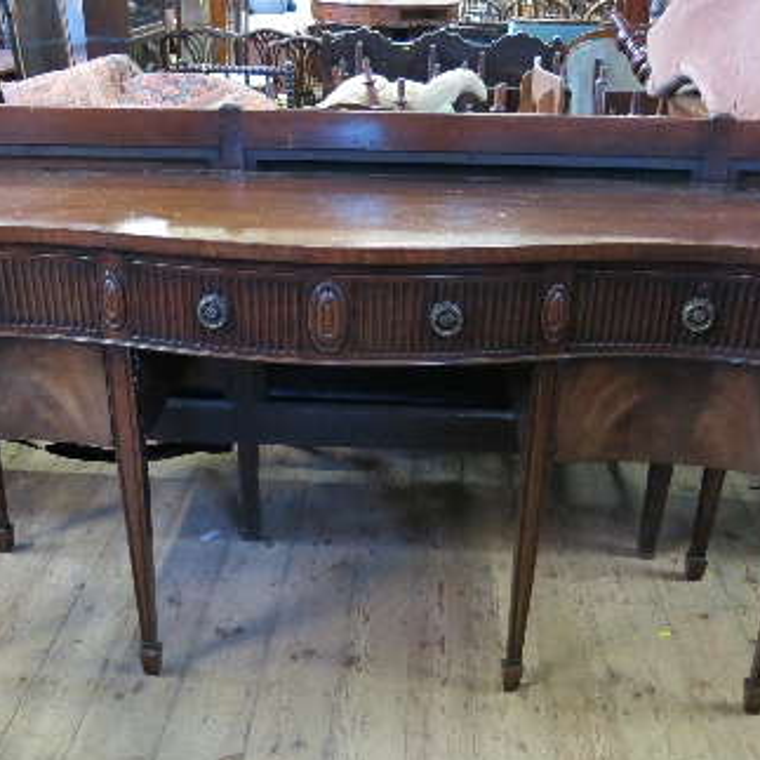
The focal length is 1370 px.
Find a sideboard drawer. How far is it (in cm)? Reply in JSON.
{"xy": [337, 314], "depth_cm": 224.4}
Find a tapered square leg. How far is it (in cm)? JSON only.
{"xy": [704, 523], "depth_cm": 289.2}
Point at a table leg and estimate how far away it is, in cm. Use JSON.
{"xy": [528, 514], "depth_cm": 245.1}
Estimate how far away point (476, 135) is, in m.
2.615
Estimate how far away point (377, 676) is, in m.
2.668
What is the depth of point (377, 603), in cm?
286.4
